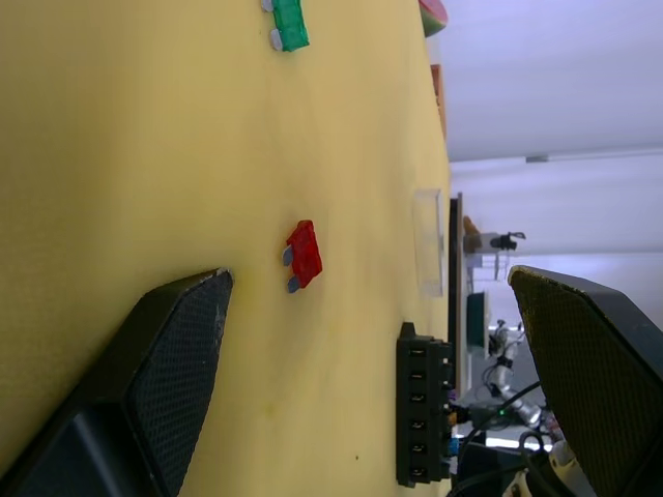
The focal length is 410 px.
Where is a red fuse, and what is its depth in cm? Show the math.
Position in the image: (300, 254)
Edges: (296, 228), (306, 286)
Span in pixels = √((306 - 296)² + (286 - 228)²) = 59 px
Actual span ≈ 2.0 cm
Depth = focal length · actual span / span in pixels = 410 · 2.0 / 59 = 13.9 cm
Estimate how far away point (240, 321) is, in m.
0.102
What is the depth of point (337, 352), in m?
0.165
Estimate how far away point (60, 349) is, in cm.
6.0
